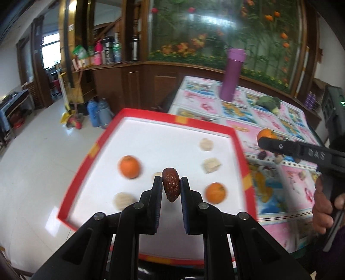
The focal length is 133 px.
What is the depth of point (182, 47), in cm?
106.9
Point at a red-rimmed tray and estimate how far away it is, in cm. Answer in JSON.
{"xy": [239, 151], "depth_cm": 24.0}
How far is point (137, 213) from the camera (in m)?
0.070
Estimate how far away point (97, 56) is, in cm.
115.8
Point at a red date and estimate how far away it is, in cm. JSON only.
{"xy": [171, 184], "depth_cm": 11.7}
